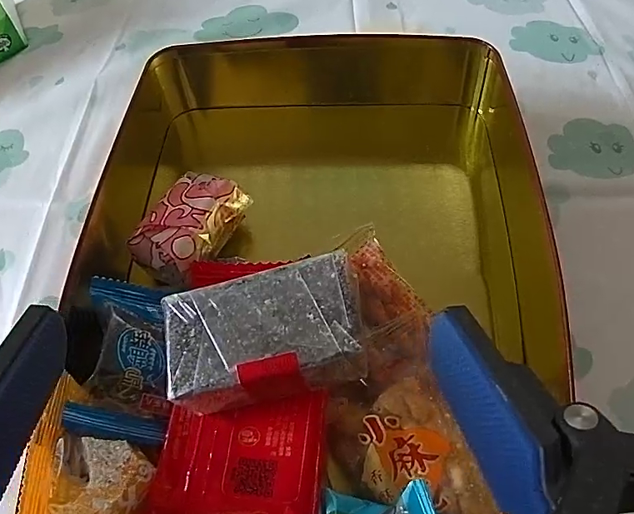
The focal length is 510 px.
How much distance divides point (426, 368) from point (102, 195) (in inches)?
5.54

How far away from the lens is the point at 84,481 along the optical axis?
14.8cm

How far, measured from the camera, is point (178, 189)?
21.7 centimetres

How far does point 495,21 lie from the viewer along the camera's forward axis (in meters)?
0.31

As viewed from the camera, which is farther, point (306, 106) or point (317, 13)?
point (317, 13)

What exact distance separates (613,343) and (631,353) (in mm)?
11

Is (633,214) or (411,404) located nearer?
(411,404)

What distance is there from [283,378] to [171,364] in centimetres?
3.4

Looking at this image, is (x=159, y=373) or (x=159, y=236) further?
(x=159, y=236)

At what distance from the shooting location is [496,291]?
0.22m

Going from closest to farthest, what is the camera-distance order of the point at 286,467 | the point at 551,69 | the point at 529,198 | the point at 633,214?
the point at 286,467 < the point at 529,198 < the point at 633,214 < the point at 551,69

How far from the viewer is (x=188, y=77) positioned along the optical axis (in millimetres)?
249

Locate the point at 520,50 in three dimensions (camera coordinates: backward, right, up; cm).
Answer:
(-29.1, 13.4, 12.5)

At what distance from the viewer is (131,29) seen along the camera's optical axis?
0.33 meters

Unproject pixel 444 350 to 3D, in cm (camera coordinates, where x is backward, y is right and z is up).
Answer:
(-11.2, 2.9, -2.1)

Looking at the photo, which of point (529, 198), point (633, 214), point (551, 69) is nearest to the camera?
point (529, 198)

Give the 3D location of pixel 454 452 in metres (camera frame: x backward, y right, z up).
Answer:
(-0.155, 0.045, -0.064)

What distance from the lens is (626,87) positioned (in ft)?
0.89

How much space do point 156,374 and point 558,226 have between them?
0.19m

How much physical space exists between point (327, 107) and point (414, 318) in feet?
0.47

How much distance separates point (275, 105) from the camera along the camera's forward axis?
268mm

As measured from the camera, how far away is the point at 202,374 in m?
0.15

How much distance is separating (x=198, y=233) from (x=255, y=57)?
98 millimetres
